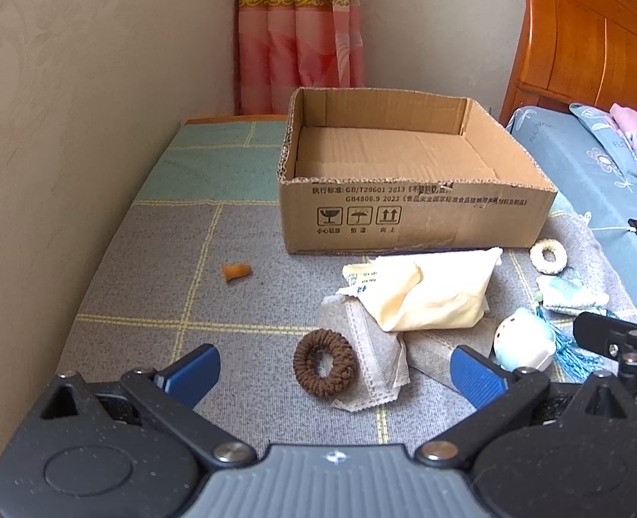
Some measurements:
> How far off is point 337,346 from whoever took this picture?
Roughly 219 mm from the viewpoint.
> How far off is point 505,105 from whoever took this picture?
Roughly 1111 mm from the viewpoint.
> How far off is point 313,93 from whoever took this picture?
Roughly 437 mm from the viewpoint.
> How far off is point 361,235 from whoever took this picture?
Roughly 298 mm from the viewpoint.
